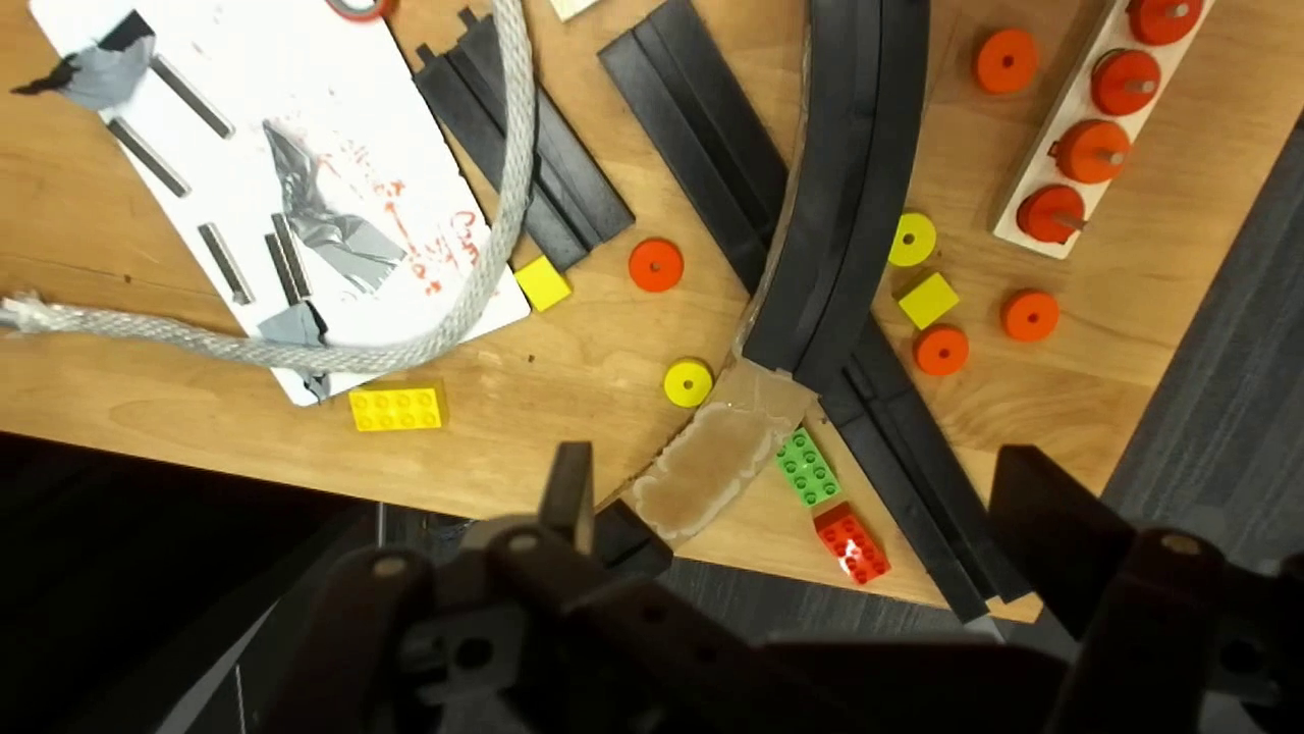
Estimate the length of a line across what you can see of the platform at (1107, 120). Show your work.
Real size ≈ 5.5 cm
Edge pixels: (1063, 95), (1137, 137)
Apparent size = √((1137 − 1063)² + (137 − 95)²) = 85 px
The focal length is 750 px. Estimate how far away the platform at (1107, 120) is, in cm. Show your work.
Depth = focal length × real size / apparent size = 750 × 5.5 / 85 = 48.5 cm
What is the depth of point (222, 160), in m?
0.50
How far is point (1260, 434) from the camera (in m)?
1.51
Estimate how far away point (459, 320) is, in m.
0.54
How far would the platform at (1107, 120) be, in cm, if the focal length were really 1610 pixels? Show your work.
Depth = focal length × real size / apparent size = 1610 × 5.5 / 85 = 104.2 cm
